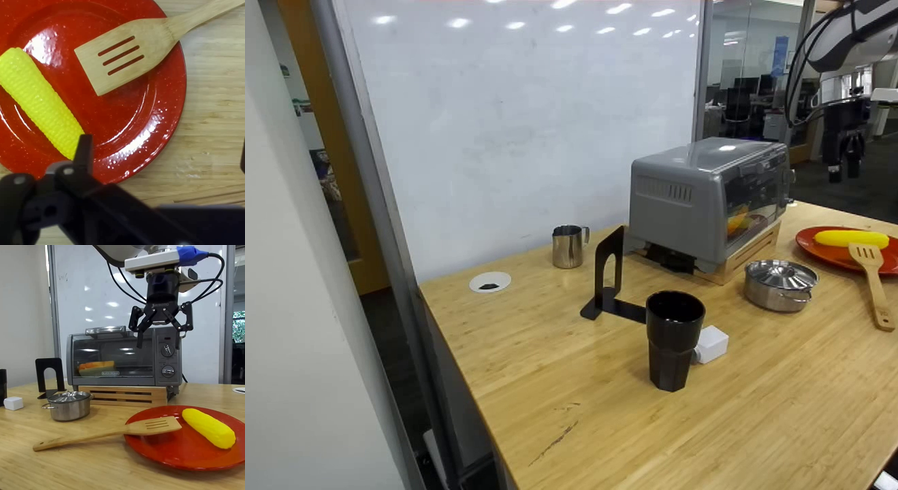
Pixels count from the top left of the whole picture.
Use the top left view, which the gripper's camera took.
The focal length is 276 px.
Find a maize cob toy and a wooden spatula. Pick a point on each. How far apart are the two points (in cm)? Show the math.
Maize cob toy: at (39, 104), depth ≈ 29.4 cm
Wooden spatula: at (156, 42), depth ≈ 30.5 cm
Offset across the image ≈ 14.3 cm
Depth offset = 30.5 − 29.4 = 1.1 cm
Straight-line distance = √(offset across the image² + depth offset²) = √(14.3² + 1.1²) = 14.3 cm
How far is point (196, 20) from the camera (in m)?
0.311
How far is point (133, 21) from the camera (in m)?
0.303
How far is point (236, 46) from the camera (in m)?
0.340
